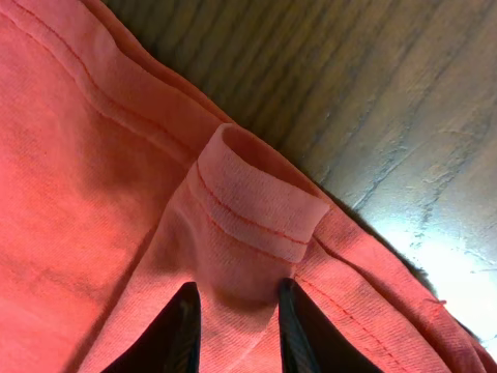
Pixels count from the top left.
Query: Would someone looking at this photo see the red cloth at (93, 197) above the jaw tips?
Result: Yes.
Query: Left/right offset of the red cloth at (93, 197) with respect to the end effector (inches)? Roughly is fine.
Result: Left by 2 in.
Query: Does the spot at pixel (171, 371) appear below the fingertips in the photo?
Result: Yes.
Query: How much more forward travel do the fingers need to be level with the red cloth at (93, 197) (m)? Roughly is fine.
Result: Around 0.03 m.
